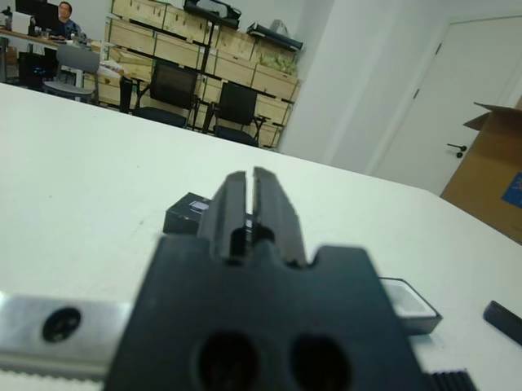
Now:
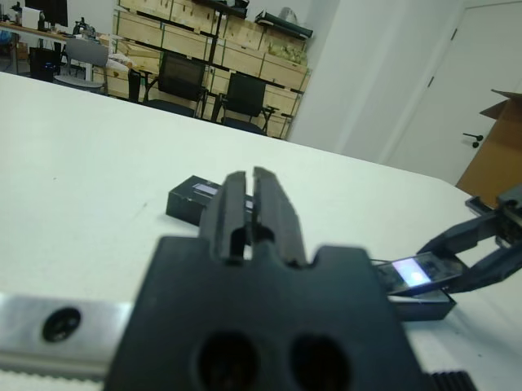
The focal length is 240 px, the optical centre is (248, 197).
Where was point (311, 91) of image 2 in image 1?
[302, 102]
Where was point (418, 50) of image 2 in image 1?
[404, 64]
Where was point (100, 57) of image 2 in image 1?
[92, 64]
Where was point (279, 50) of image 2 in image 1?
[270, 61]
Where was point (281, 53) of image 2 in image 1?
[272, 64]
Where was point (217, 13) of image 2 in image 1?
[209, 23]
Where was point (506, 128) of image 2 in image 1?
[488, 139]
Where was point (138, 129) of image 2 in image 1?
[132, 141]
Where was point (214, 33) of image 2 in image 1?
[206, 43]
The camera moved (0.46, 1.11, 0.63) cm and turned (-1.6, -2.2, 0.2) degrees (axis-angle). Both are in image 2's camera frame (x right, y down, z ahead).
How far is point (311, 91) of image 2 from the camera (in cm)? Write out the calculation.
In image 1: (302, 102)
Lens distortion: small
With the camera's turn undone = (302, 102) rotated by (1.6, 2.2, -0.2) degrees = (312, 93)
Disparity in y = 93 - 91 = 2 px, too small to triangulate
Depth ≈ 253.2 cm
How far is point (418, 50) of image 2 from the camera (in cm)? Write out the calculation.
In image 1: (404, 64)
Lens distortion: small
With the camera's turn undone = (404, 64) rotated by (1.6, 2.2, -0.2) degrees = (420, 51)
Disparity in x = 420 - 418 = 2 px, too small to triangulate
Depth ≈ 233.0 cm
